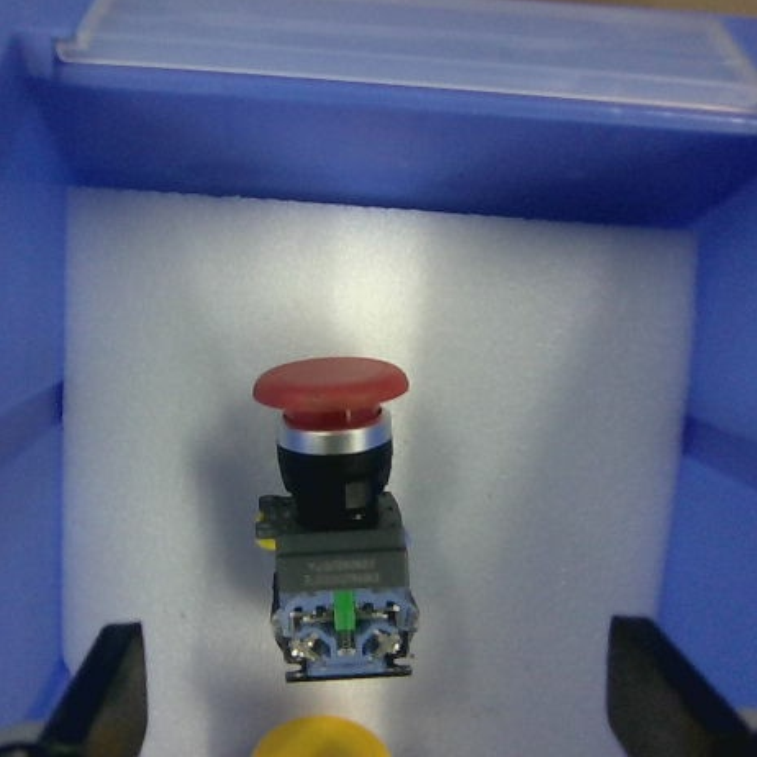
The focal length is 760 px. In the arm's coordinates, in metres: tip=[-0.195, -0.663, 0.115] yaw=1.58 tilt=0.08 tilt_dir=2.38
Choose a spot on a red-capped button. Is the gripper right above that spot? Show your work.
Red-capped button: pixel (339, 392)
Where the gripper would land: (361, 603)
Offset right in the picture ≈ -0.004 m
Offset up in the picture ≈ 0.050 m
Picture right, in the arm's axes = (cos(yaw), sin(yaw)) = (cos(1.58), sin(1.58)) = (-0.009, 1.000)
Picture up, in the arm's axes = (-sin(yaw), cos(yaw)) = (-1.000, -0.009)
Move = offset right × picture right + offset up × picture up = -0.004 × (-0.009, 1.000) + 0.050 × (-1.000, -0.009) = (-0.050, -0.004) m
New position = tip + move = (-0.195, -0.663) + (-0.050, -0.004) = (-0.245, -0.667) m
Distance to move = √((-0.050)² + (-0.004)²) = 0.050 m
Lined up (within 0.02 m)? 0.050 ≥ 0.02, so no
